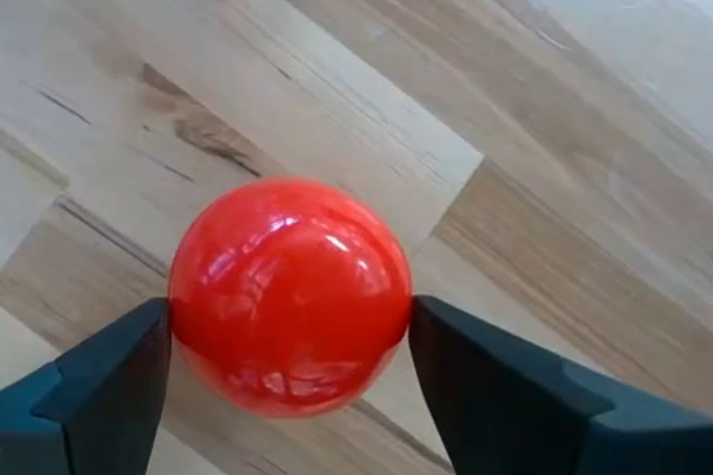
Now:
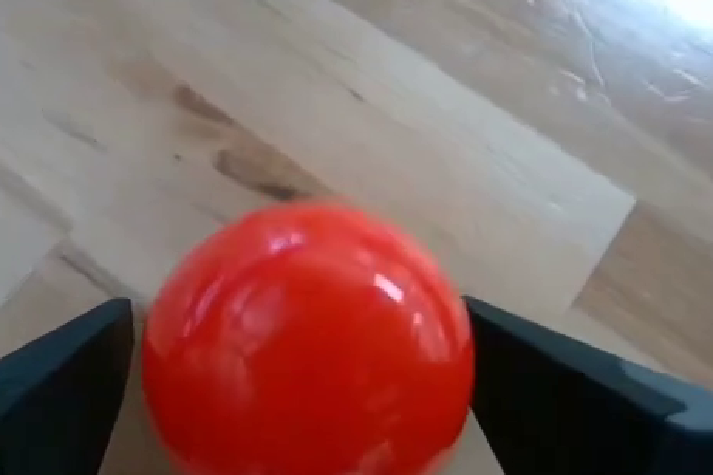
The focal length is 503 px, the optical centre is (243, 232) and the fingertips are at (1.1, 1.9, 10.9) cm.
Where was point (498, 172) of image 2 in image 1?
[388, 137]
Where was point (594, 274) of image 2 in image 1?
[447, 212]
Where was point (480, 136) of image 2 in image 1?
[376, 109]
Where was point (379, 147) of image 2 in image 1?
[299, 116]
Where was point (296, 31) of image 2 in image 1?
[234, 14]
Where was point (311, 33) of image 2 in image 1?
[247, 16]
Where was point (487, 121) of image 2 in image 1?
[383, 96]
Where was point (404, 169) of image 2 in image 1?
[317, 134]
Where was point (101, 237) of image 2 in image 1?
[92, 191]
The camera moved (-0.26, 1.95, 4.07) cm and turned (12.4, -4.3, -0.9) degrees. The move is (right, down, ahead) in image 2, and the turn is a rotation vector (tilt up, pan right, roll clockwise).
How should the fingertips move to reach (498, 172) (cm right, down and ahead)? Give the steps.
Same point in image 1: (388, 137)
Lens distortion: small
Corrected for the turn = (388, 137) rotated by (-12.4, 4.3, 0.9) degrees = (428, 249)
Shift in y = 249 - 172 = 77 px
Pixels from centre = 249 - 232 = 17 px
Depth = (focal length · move down - pixels from centre · move ahead) / shift = (503 · 1.95 - 17 · 4.07) / 77 = (980.85 - 69.19) / 77 = 911.66 / 77 = 11.8 cm
Right of the camera = (x - centre x) · depth / focal length = (498 - 243) · 11.8 / 503 = 6.0 cm
Down from the camera = (y - centre y) · depth / focal length = (172 - 232) · 11.8 / 503 = -1.4 cm
From the fingertips = (right, down, depth) - fingertips = (6.0, -1.4, 11.8) - (1.1, 1.9, 10.9) = (4.9, -3.3, 0.9) cm
Would the fingertips close on that exact spot? no
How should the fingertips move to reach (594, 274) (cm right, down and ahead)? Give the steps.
Same point in image 1: (447, 212)
Lens distortion: small
Corrected for the turn = (447, 212) rotated by (-12.4, 4.3, 0.9) degrees = (496, 327)
Shift in x = 496 - 594 = -98 px
Pixels from centre = 496 - 243 = 253 px
Depth = (focal length · move right - pixels from centre · move ahead) / shift = (503 · (-0.26) - 253 · 4.07) / (-98) = (-130.78 - 1029.71) / (-98) = -1160.49 / (-98) = 11.8 cm
Right of the camera = (x - centre x) · depth / focal length = (594 - 243) · 11.8 / 503 = 8.2 cm
Down from the camera = (y - centre y) · depth / focal length = (274 - 232) · 11.8 / 503 = 1.0 cm
From the fingertips = (right, down, depth) - fingertips = (8.2, 1.0, 11.8) - (1.1, 1.9, 10.9) = (7.1, -0.9, 0.9) cm
Would the fingertips close on that exact spot? no
